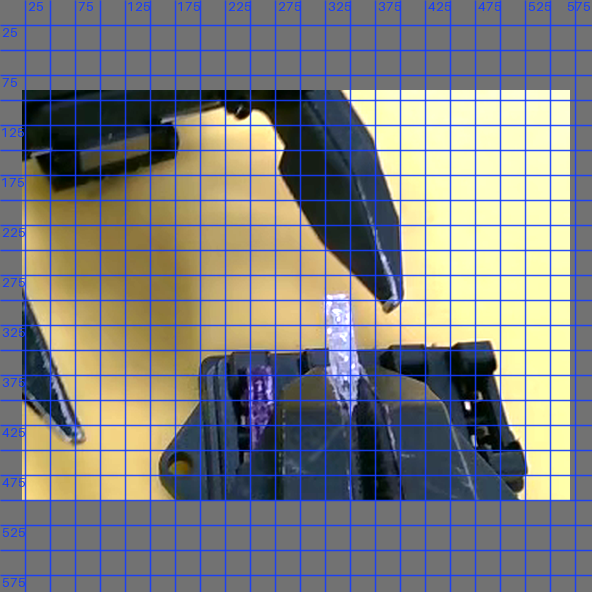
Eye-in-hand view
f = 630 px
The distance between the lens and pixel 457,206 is 202 mm.
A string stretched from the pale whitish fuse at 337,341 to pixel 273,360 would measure 39 mm.
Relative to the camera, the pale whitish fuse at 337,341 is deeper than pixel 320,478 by 34 mm.
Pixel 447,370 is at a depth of 146 mm.
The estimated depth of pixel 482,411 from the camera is 146 mm.
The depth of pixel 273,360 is 136 mm.
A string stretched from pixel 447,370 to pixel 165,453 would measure 66 mm.
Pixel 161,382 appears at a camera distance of 155 mm.
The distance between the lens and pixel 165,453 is 139 mm.
